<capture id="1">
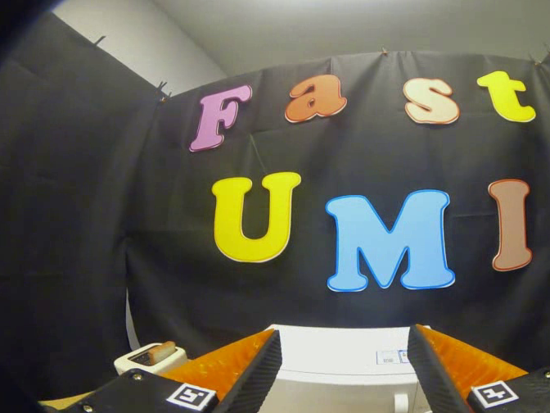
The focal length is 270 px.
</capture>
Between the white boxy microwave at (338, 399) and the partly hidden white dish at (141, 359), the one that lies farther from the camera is the partly hidden white dish.
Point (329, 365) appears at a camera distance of 36 cm.
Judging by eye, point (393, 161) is 68 cm from the camera.
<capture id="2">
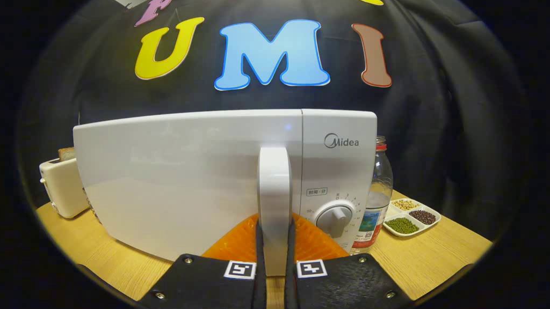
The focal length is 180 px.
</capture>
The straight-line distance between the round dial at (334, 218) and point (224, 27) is 66 cm.
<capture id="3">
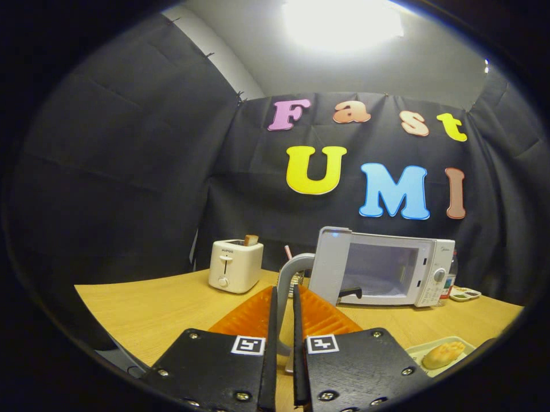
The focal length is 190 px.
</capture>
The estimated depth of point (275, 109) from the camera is 111 cm.
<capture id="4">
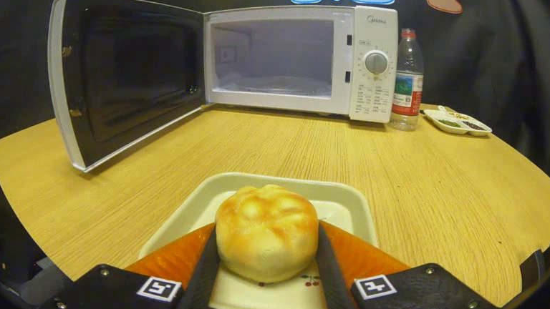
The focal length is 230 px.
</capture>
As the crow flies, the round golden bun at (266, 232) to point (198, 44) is 43 cm.
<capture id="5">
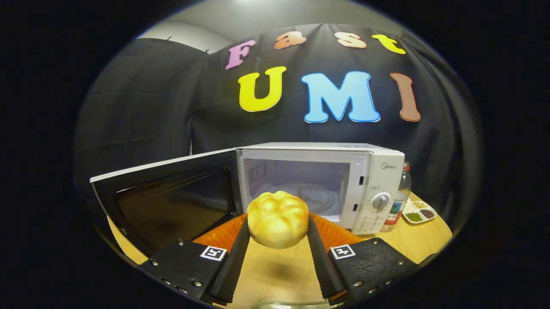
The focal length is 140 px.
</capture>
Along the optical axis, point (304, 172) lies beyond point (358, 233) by 29 cm.
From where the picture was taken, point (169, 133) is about 72 cm away.
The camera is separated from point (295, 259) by 21 cm.
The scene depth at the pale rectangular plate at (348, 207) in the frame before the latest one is 19 cm.
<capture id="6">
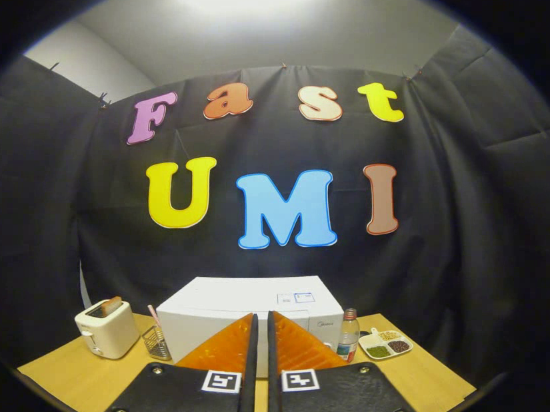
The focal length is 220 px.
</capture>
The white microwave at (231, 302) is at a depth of 42 cm.
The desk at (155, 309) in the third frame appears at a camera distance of 24 cm.
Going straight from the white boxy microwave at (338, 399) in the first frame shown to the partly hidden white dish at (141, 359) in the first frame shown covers 46 cm.
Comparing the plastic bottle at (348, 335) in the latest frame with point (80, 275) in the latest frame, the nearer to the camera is the plastic bottle at (348, 335) in the latest frame.
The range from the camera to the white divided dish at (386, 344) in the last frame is 46 cm.
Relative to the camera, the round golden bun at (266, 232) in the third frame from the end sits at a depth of 11 cm.
